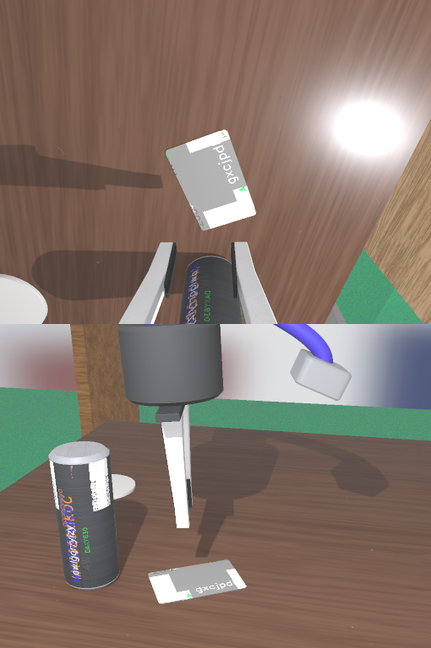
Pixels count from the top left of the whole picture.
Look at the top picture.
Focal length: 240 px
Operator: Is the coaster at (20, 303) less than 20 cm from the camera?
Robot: Nope
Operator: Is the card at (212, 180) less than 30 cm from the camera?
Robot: Yep
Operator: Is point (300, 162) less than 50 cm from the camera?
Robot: Yep
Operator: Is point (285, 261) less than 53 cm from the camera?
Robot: Yep
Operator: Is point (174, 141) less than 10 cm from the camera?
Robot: Nope
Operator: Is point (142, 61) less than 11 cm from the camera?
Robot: Nope
